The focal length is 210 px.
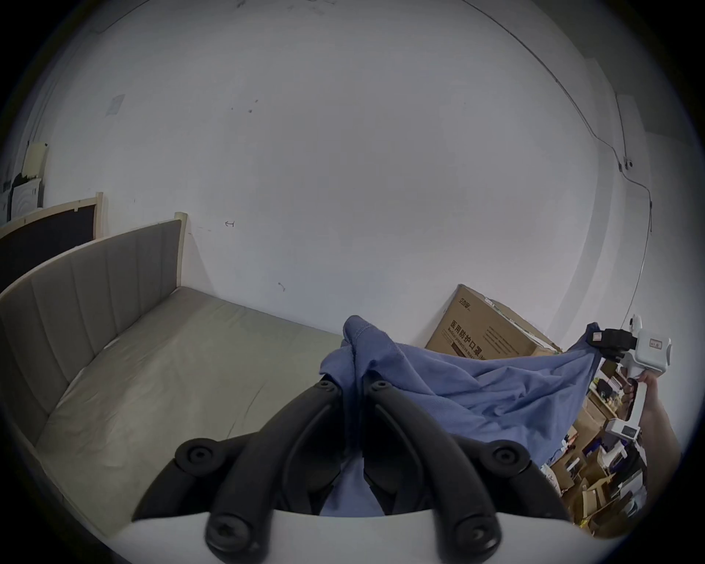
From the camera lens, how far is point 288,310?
1053mm

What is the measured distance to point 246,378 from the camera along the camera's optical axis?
0.62m

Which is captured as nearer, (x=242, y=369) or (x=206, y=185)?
(x=242, y=369)

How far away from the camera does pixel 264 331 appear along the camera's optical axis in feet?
2.91

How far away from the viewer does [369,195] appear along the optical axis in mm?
897

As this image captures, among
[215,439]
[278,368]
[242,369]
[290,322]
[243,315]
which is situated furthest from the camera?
[290,322]

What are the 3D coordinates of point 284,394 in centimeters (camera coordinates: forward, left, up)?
(62.1, 23.4, -38.2)

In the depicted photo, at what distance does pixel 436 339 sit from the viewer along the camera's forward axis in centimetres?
118.5

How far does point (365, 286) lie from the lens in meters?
1.06

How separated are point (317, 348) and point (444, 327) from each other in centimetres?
74.4

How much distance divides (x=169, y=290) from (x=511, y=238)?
6.521 feet

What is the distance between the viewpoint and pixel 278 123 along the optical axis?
2.362 ft

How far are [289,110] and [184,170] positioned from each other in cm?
59.2

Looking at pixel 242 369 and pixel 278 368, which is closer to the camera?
pixel 242 369

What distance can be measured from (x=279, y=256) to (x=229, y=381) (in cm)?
59.4

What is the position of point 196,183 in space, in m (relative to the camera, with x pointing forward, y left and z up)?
(0.752, 0.761, 0.487)

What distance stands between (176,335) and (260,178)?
2.485ft

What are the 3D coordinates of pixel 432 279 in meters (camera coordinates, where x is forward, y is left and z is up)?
(1.094, -0.438, 0.018)

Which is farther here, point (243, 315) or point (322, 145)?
point (243, 315)

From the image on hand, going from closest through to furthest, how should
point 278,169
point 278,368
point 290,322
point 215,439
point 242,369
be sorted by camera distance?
point 215,439, point 242,369, point 278,368, point 278,169, point 290,322

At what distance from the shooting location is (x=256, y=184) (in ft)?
2.66

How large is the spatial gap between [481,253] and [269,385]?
1.25 meters

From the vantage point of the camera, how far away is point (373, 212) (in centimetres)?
92.8
